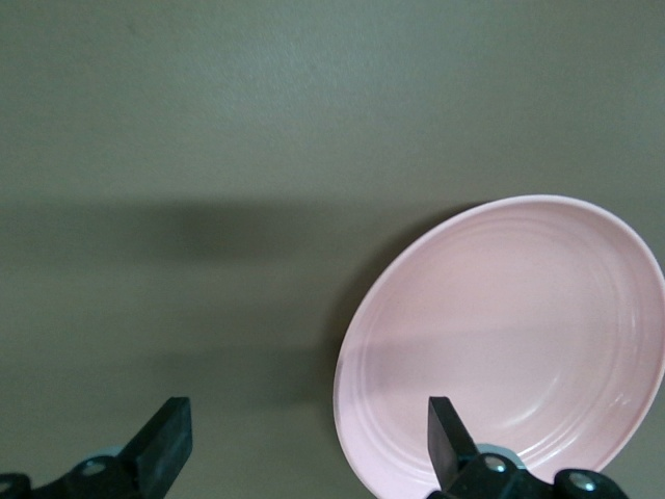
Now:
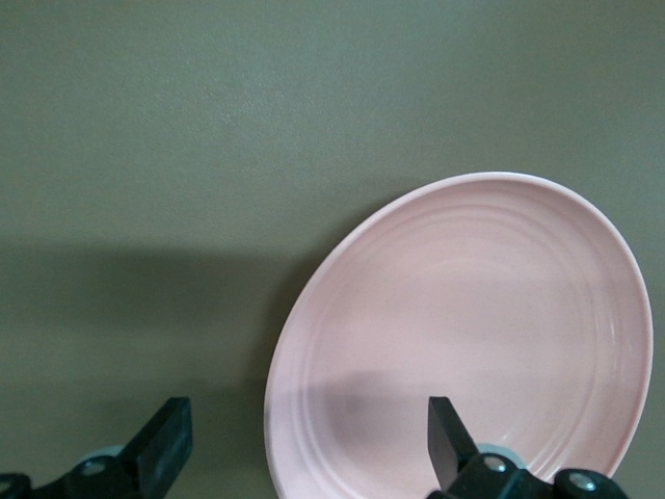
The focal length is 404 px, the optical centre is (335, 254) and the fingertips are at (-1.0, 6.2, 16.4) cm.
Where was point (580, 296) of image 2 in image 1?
[607, 294]
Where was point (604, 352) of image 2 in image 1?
[624, 340]
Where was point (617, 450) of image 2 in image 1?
[629, 427]
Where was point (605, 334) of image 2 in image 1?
[626, 325]
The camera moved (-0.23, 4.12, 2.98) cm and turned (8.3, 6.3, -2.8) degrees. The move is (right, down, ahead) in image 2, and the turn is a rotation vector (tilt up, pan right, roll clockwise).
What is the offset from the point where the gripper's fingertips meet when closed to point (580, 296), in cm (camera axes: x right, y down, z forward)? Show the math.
Match in image 1: (607, 294)
Lens distortion: small
Without the rotation = (607, 294) rotated by (-8.3, -6.3, 2.8) degrees = (549, 362)
Parallax in y = 362 − 296 = 66 px
Pixels from centre = 362 − 254 = 108 px
Depth = (focal length × move down − pixels from centre × move ahead) ÷ parallax = (404 × 4.12 − 108 × 2.98) ÷ 66 = (1664.48 − 321.84) ÷ 66 = 1342.64 ÷ 66 = 20.3 cm
Right of the camera = (x − centre x) × depth ÷ focal length = (580 − 335) × 20.3 ÷ 404 = 12.3 cm
Down from the camera = (y − centre y) × depth ÷ focal length = (296 − 254) × 20.3 ÷ 404 = 2.1 cm
From the fingertips = (right, down, depth) − fingertips = (12.3, 2.1, 20.3) − (-1.0, 6.2, 16.4) = (13.3, -4.1, 3.9) cm
If I closed now, would that point be between the fingertips? no
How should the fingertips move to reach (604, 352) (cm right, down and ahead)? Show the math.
Match in image 1: (624, 340)
Lens distortion: small
Without the rotation = (624, 340) rotated by (-8.3, -6.3, 2.8) degrees = (566, 408)
Parallax in y = 408 − 352 = 56 px
Pixels from centre = 408 − 254 = 154 px
Depth = (focal length × move down − pixels from centre × move ahead) ÷ parallax = (404 × 4.12 − 154 × 2.98) ÷ 56 = (1664.48 − 458.92) ÷ 56 = 1205.56 ÷ 56 = 21.5 cm
Right of the camera ≈ 14.5 cm
Down from the camera ≈ 5.3 cm
From the fingertips = (right, down, depth) − fingertips = (14.5, 5.3, 21.5) − (-1.0, 6.2, 16.4) = (15.5, -0.9, 5.1) cm
If I closed now, would that point be between the fingertips? no
